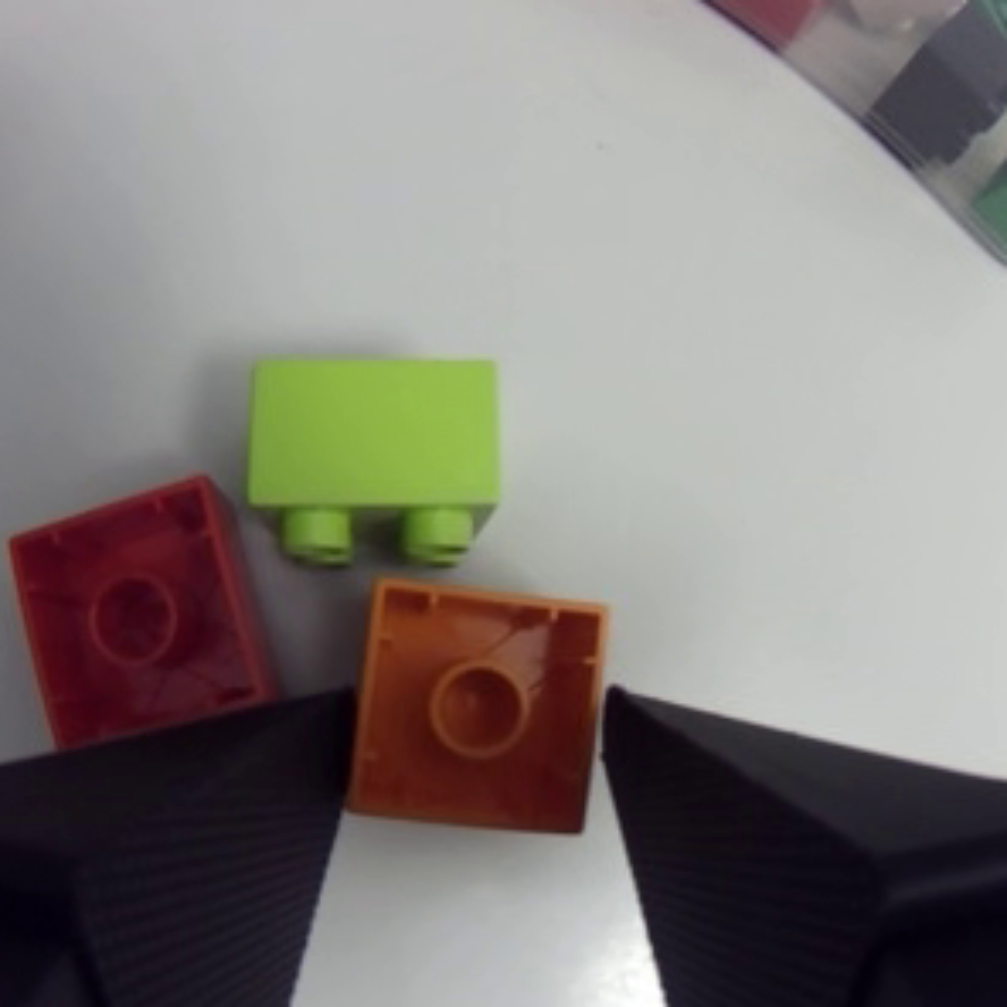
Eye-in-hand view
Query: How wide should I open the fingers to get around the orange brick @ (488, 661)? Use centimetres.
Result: approximately 3.7 centimetres
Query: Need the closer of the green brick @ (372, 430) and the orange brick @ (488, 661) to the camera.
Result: the green brick
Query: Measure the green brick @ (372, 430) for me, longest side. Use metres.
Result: approximately 0.031 metres
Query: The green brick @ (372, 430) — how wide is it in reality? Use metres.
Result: approximately 0.020 metres
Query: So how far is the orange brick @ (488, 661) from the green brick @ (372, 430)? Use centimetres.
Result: approximately 4.2 centimetres
